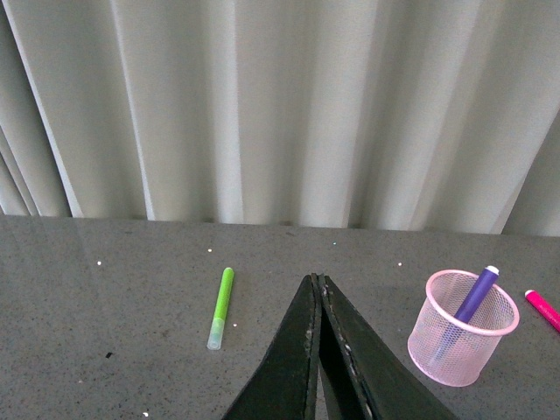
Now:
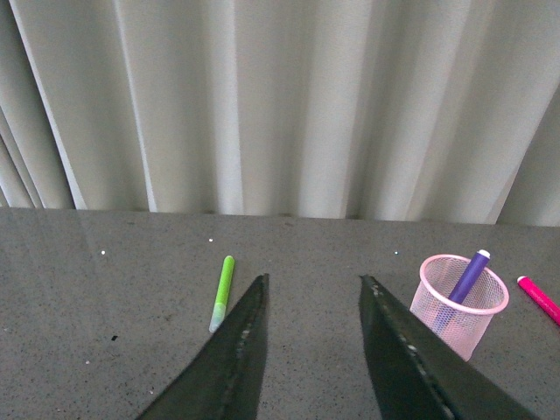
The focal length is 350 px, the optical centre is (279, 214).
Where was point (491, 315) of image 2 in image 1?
[500, 336]
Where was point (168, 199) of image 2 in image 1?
[166, 207]
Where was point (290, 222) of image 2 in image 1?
[291, 232]
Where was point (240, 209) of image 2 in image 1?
[240, 218]
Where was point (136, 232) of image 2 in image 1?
[133, 241]
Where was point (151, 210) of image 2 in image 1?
[149, 218]
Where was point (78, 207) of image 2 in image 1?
[74, 215]
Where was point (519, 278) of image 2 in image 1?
[526, 292]
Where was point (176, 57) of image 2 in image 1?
[174, 63]
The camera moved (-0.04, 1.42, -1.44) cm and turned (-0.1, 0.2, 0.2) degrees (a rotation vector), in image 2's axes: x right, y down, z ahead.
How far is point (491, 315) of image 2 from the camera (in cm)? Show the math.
In image 1: (500, 336)
Lens distortion: small
Corrected for the turn = (500, 336) rotated by (0.1, -0.2, -0.2) degrees = (499, 334)
Shift in y = 334 - 315 = 19 px
Pixels from centre = 334 - 214 = 120 px
Depth = (focal length * move down - pixels from centre * move ahead) / shift = (350 * 1.42 - 120 * (-1.44)) / 19 = (497 - (-172.8)) / 19 = 669.8 / 19 = 35.3 cm
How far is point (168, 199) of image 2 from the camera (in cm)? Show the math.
In image 1: (166, 207)
Lens distortion: small
Corrected for the turn = (166, 207) rotated by (0.1, -0.2, -0.2) degrees = (165, 207)
Shift in y = 207 - 199 = 8 px, too small to triangulate
Depth: about 64.5 cm
